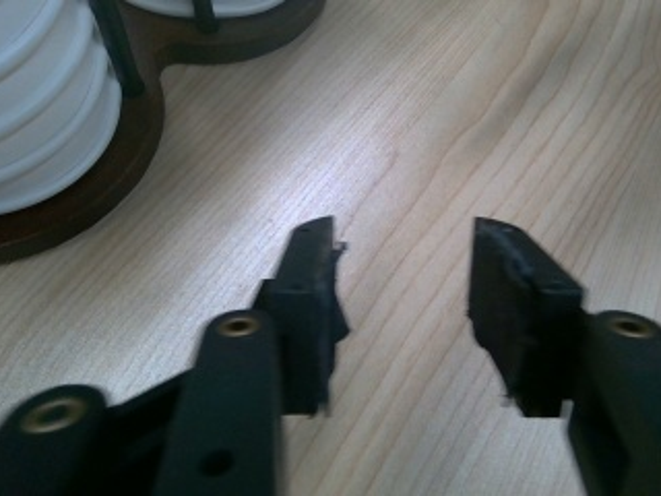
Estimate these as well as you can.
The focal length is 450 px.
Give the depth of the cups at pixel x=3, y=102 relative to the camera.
~104 mm
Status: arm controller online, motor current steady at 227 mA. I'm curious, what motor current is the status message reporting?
The motor current is reported as 227 mA.
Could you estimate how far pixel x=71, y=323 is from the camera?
~134 mm
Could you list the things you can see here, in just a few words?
Black gripper jaws, stacked white items in a dark holder, wood-grain surface
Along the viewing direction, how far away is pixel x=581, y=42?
~205 mm
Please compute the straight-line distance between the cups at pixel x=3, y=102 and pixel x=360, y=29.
~136 mm
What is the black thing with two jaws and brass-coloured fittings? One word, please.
Gripper
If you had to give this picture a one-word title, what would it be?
Reaching
